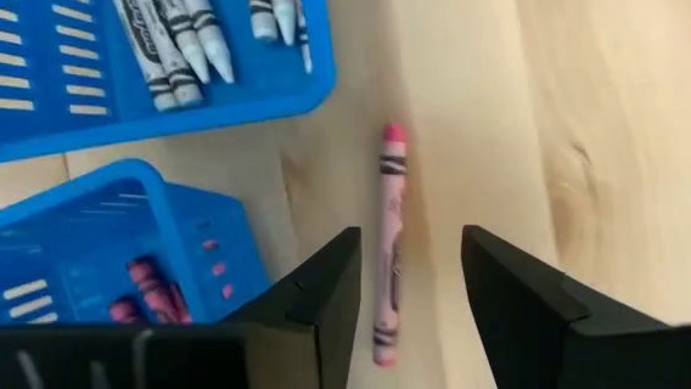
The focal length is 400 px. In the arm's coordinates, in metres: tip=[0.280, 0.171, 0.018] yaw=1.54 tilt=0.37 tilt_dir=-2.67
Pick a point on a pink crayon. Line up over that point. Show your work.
Pink crayon: at (391, 195)
Going straight down, the gripper lands at: (424, 222)
Error right in the image ≈ -0.012 m
Error up in the image ≈ 0.010 m
Image right, in the arm's axes = (cos(yaw), sin(yaw)) = (cos(1.54), sin(1.54)) = (0.031, 1.000)
Image up, in the arm's axes = (-sin(yaw), cos(yaw)) = (-1.000, 0.031)
Move = error right · image right + error up · image up = -0.012 · (0.031, 1.000) + 0.010 · (-1.000, 0.031) = (-0.010, -0.012) m
New position = tip + move = (0.280, 0.171) + (-0.010, -0.012) = (0.270, 0.159) m
Distance to move = √((-0.010)² + (-0.012)²) = 0.016 m
Lined up already (within 0.02 m)? 0.016 < 0.02, so yes
